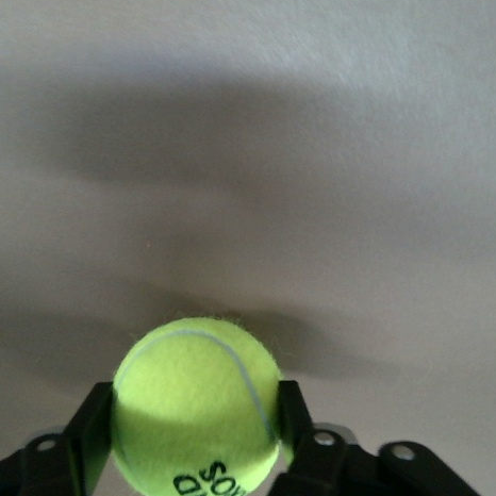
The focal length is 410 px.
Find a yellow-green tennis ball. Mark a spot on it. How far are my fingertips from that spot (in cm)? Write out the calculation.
Where the fingertips would meet: at (196, 399), depth ≈ 16.4 cm
Yellow-green tennis ball: at (194, 424), depth ≈ 12.5 cm
Forward = object depth − fingertip depth = 12.5 − 16.4 = -3.9 cm
Right of the fingertips ≈ 0.2 cm
Down from the fingertips ≈ -0.7 cm
Distance = √(forward² + right² + down²) = √((-3.9)² + 0.2² + (-0.7)²) = 4.0 cm
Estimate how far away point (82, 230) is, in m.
0.165
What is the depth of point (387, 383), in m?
0.177
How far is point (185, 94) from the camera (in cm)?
14.3
